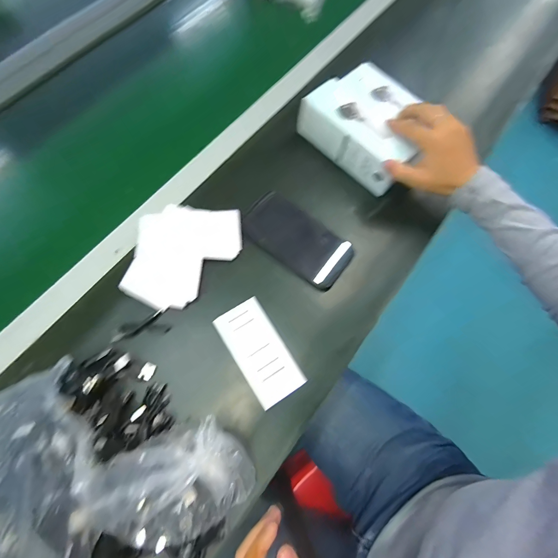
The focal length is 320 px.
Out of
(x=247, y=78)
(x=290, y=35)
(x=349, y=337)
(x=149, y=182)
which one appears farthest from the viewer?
(x=149, y=182)

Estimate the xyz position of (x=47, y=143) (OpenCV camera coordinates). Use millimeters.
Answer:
(-494, -289, 680)

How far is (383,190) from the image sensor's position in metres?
0.449

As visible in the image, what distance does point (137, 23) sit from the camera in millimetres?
667

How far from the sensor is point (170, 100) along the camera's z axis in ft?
2.369

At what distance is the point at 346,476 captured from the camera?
1.597 feet

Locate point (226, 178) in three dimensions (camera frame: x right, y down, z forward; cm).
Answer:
(-7.5, -14.5, 45.7)

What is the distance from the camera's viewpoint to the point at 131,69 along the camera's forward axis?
27.23 inches

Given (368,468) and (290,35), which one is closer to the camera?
(368,468)

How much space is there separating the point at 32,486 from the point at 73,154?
2.251 ft

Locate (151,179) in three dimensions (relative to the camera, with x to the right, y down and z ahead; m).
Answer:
(-0.308, -0.240, 0.769)

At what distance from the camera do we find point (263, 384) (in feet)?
1.197

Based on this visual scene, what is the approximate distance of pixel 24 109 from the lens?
0.658 metres

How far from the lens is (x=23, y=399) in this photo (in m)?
0.296

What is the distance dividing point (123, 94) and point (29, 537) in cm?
77.6

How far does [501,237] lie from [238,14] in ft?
2.077

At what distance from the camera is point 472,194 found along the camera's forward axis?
381 mm

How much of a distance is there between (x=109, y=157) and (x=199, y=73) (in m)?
0.277

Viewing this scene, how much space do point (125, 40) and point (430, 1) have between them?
0.634 m

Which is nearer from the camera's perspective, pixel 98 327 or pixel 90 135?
pixel 98 327

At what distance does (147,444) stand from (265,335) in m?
0.162

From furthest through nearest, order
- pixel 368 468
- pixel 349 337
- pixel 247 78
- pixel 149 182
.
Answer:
1. pixel 149 182
2. pixel 247 78
3. pixel 368 468
4. pixel 349 337

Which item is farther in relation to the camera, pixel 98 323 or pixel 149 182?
pixel 149 182
